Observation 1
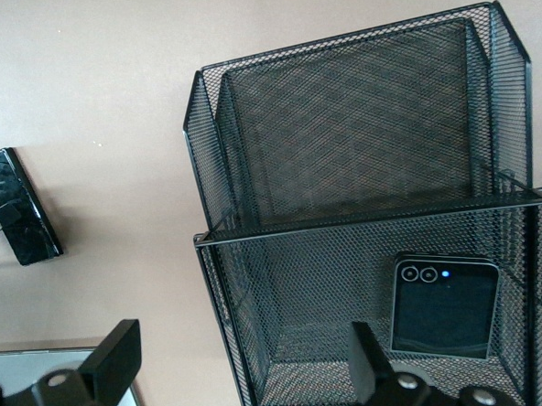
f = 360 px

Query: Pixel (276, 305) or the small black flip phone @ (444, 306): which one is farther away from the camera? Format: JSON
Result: {"result": "pixel (276, 305)"}
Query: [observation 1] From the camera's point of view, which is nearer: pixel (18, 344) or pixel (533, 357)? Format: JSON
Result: {"result": "pixel (533, 357)"}
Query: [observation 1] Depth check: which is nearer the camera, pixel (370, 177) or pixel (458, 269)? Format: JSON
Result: {"result": "pixel (458, 269)"}
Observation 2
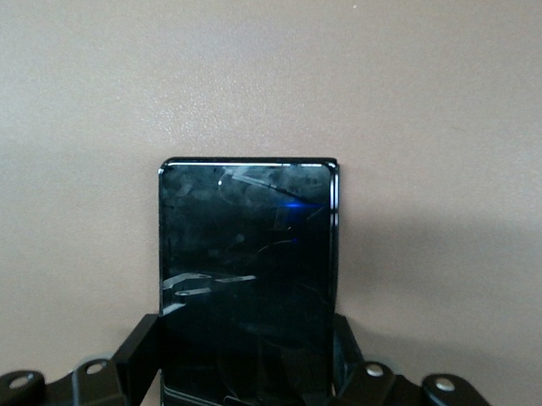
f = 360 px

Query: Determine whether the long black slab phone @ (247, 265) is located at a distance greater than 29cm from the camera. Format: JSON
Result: {"result": false}
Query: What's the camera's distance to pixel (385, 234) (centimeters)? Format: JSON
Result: {"result_cm": 14.8}
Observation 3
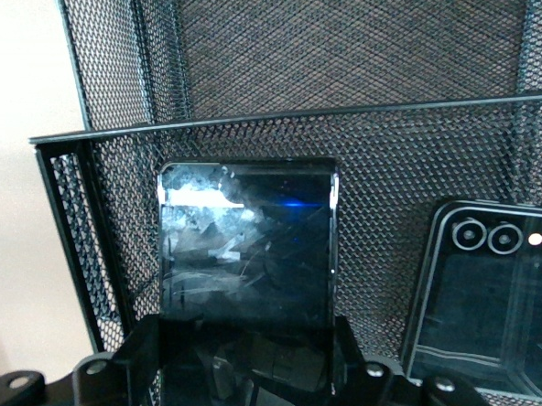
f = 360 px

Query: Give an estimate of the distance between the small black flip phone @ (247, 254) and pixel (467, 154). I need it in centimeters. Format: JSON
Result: {"result_cm": 20.8}
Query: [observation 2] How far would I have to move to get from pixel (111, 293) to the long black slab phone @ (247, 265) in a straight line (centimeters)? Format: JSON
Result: {"result_cm": 6.7}
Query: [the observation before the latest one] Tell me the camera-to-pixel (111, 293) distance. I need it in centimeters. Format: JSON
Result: {"result_cm": 15.9}
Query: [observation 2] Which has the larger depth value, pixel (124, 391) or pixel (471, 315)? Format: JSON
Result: {"result": "pixel (471, 315)"}
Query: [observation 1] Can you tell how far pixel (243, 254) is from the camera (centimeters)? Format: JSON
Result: {"result_cm": 35.5}
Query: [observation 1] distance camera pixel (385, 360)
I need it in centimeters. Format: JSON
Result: {"result_cm": 11.8}
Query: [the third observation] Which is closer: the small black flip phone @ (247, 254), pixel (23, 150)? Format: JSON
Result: {"result": "small black flip phone @ (247, 254)"}
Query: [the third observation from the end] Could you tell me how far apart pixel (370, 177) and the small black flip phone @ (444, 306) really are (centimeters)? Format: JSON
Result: {"result_cm": 16.4}
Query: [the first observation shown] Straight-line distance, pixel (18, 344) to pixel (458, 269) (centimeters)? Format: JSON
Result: {"result_cm": 65.2}
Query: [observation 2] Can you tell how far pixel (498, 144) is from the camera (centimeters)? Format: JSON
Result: {"result_cm": 14.2}
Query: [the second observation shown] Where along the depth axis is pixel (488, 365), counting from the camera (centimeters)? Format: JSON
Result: {"result_cm": 14.7}
